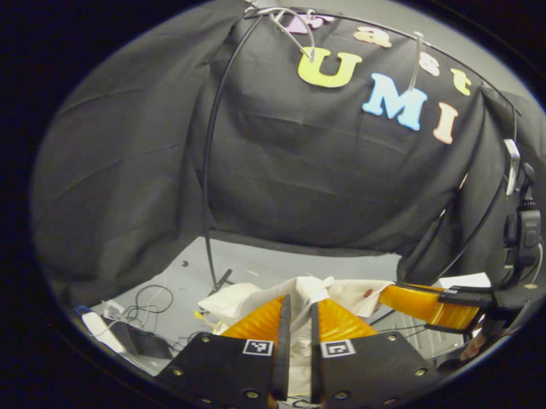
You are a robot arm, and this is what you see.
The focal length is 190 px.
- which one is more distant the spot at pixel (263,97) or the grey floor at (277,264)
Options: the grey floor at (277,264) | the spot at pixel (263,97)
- the grey floor at (277,264)
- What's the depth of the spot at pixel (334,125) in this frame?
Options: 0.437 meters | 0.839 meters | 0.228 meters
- 0.839 meters
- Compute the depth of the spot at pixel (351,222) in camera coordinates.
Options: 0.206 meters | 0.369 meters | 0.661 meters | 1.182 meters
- 1.182 meters
